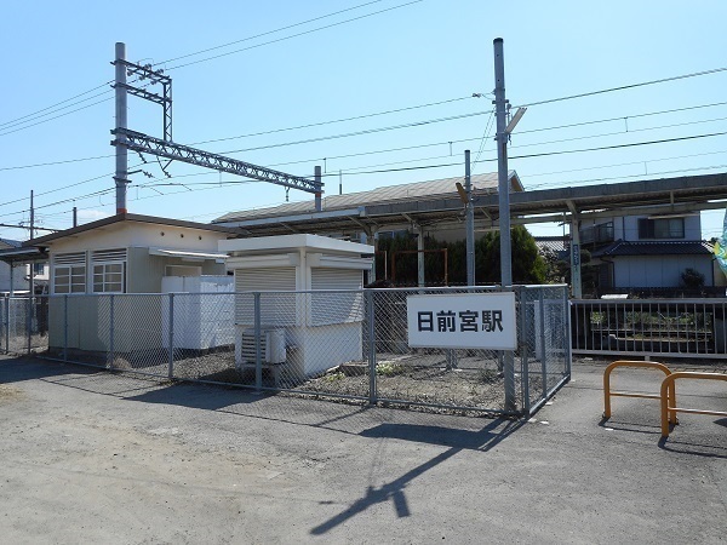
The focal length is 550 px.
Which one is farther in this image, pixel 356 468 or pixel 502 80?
pixel 502 80

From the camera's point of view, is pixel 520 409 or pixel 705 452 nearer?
pixel 705 452

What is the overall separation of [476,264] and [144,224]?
44.4ft

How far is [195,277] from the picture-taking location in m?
14.7

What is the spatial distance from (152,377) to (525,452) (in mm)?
7966

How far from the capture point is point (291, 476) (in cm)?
530

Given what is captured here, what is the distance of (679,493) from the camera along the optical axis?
467 cm

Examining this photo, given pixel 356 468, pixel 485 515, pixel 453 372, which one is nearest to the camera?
pixel 485 515

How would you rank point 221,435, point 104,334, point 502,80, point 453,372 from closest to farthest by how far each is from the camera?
point 221,435 < point 502,80 < point 453,372 < point 104,334

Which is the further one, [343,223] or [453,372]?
[343,223]

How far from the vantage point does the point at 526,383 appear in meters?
7.09

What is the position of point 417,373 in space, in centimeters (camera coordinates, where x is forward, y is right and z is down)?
(1054, 103, 192)

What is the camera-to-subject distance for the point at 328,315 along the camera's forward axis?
10641 mm

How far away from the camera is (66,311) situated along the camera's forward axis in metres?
13.4

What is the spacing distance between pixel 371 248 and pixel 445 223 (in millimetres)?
8193

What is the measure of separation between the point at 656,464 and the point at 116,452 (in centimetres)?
564

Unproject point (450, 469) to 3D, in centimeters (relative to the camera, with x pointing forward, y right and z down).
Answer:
(539, 84, 191)

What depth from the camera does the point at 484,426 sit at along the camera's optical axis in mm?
6852

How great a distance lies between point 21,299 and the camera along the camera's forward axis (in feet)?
52.1

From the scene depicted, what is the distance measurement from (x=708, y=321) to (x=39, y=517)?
12828 millimetres

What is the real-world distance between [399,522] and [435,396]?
171 inches

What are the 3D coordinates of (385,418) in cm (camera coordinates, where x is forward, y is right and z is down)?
(745, 30, 196)

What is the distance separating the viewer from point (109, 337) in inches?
514
